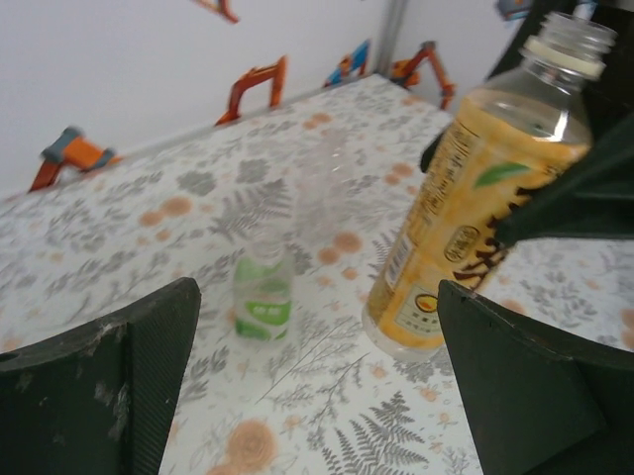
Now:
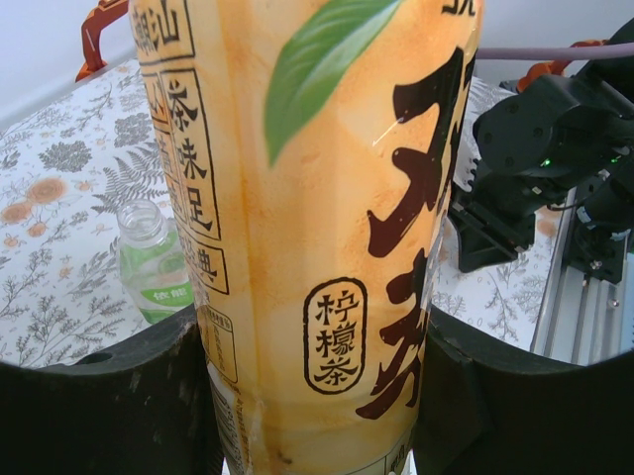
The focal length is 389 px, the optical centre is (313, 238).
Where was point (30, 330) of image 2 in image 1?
hidden
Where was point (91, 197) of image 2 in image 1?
[209, 219]
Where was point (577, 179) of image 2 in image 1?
out of view
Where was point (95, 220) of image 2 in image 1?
[209, 238]
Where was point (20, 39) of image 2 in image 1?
[188, 88]
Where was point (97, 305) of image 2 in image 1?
hidden
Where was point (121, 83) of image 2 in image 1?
[250, 133]
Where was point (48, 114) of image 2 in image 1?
[190, 147]
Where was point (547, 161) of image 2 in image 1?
out of view
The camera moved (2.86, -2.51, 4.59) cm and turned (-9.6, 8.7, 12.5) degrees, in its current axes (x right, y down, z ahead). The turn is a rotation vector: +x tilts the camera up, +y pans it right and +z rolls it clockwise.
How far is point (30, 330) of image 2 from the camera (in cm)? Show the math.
In image 1: hidden, so can't triangulate
Depth: about 37.2 cm
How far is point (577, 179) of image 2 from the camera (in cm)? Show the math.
In image 1: out of view, so can't triangulate
Depth: about 31.7 cm
